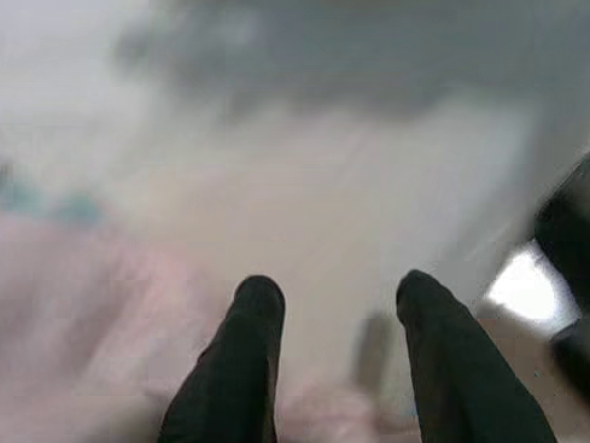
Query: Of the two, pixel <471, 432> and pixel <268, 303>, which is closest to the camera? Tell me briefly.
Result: pixel <471, 432>
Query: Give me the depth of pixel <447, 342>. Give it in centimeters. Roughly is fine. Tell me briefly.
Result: Around 8 cm.
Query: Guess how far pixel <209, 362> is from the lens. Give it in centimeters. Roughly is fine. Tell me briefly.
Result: It's 7 cm away.
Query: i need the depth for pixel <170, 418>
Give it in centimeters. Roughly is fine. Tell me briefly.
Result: About 6 cm.
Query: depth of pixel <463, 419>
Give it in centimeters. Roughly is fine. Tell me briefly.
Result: Pixel <463, 419> sits about 6 cm away.
